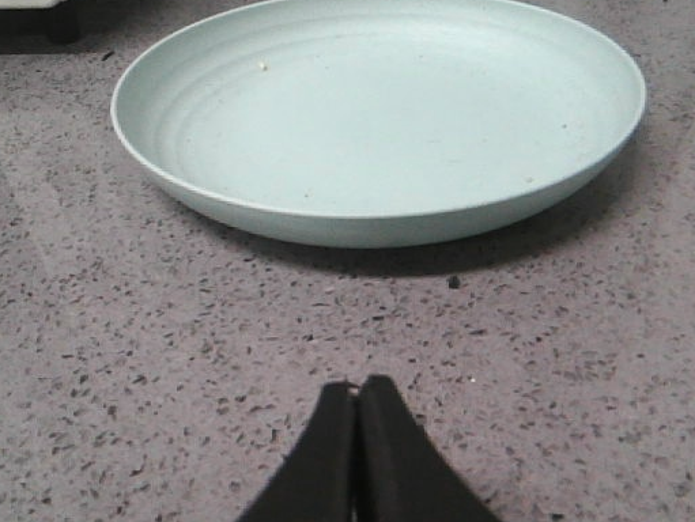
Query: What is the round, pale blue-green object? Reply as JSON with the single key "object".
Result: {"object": "plate"}
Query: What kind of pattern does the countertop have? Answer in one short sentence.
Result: The countertop is covered in dark speckles on a pinkish-grey background.
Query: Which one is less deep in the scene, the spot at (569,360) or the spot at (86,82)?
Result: spot at (569,360)
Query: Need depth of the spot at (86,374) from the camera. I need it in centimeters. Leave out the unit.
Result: 18.3
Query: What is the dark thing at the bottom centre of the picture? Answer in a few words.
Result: The gripper's fingers
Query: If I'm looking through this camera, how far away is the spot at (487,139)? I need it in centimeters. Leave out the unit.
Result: 26.5
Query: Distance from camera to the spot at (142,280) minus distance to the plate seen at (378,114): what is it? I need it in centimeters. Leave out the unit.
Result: -7.3
